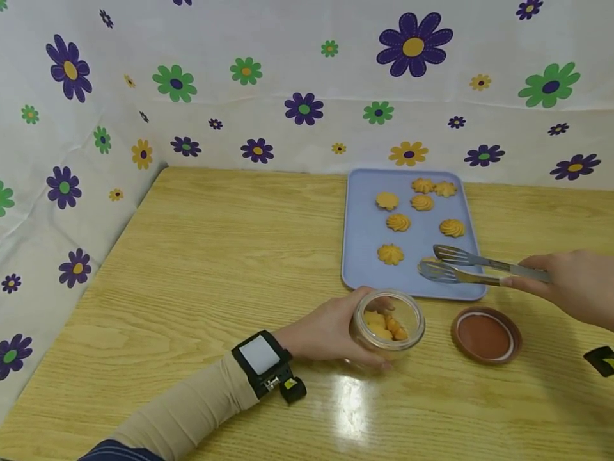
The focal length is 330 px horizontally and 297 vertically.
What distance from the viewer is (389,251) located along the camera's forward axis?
54.9 centimetres

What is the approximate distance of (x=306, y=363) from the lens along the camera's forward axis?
0.457 meters

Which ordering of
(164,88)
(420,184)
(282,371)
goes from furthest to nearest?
(420,184) > (164,88) > (282,371)

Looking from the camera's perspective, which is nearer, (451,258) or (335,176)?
(451,258)

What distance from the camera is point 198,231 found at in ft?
2.021

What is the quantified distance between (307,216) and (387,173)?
0.639ft

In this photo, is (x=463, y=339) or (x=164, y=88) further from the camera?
(x=164, y=88)

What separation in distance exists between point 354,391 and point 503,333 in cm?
22.6

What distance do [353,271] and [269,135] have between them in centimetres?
33.8

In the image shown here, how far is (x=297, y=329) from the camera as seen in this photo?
1.354ft

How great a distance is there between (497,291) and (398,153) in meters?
0.321

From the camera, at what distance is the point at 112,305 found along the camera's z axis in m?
0.520

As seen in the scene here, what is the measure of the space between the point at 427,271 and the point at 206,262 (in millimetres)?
370

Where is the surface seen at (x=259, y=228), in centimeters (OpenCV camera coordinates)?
(-9.0, -0.5, 61.5)

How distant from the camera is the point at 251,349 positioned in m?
0.387

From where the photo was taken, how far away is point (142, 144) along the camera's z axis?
673 mm

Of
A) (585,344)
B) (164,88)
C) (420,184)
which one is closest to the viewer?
(585,344)

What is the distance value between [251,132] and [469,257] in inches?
18.18

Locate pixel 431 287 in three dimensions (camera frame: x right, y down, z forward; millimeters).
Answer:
(191, 97, 512)

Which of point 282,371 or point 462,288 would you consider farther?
point 462,288

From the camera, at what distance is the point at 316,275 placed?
21.40 inches

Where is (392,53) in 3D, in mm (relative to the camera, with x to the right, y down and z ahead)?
(127, -291, 489)

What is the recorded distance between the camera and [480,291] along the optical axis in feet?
1.656
